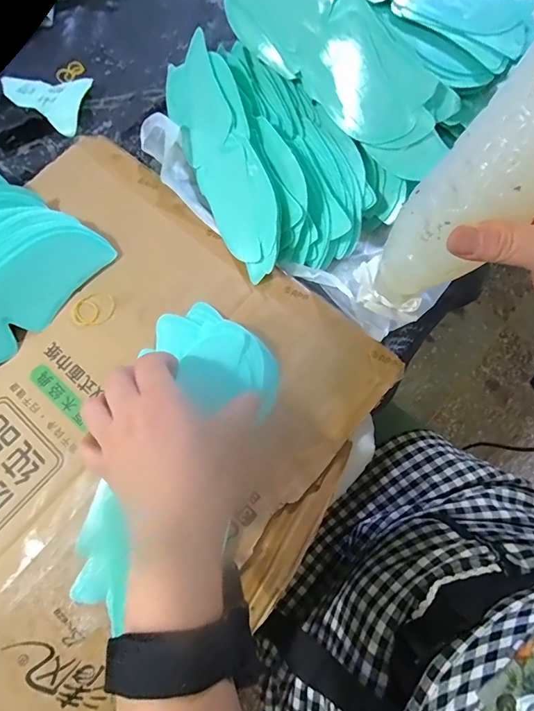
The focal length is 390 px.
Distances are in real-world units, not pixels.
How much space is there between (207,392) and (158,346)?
0.067 m

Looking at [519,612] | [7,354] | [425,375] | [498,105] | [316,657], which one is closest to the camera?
[498,105]

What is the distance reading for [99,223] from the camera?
1.279ft

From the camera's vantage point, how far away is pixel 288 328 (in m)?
0.348

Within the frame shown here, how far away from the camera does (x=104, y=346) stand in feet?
1.146

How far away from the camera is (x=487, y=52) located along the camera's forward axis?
1.079ft

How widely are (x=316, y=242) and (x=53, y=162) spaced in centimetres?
30.1

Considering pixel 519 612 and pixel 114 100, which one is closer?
pixel 519 612

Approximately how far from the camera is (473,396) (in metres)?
0.986

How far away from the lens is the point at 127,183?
1.321ft

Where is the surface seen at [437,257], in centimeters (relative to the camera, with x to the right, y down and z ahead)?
(10.6, -6.2, 24.3)

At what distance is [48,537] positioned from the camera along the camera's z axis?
303mm

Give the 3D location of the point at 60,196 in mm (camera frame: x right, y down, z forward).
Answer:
(-211, -162, 399)

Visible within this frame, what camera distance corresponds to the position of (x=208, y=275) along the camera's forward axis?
36.9 cm

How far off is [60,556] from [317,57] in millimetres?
474

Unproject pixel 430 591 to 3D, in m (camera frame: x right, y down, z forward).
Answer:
(0.137, 0.198, 0.319)

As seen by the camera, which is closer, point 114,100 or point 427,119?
point 427,119

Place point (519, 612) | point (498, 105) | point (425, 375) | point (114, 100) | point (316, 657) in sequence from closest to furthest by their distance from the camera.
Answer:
point (498, 105) → point (519, 612) → point (316, 657) → point (114, 100) → point (425, 375)

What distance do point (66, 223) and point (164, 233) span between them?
0.291 ft

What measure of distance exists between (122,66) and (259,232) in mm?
311

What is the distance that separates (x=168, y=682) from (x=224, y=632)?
1.41 inches

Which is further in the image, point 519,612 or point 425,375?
point 425,375

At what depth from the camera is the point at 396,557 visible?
36.2cm
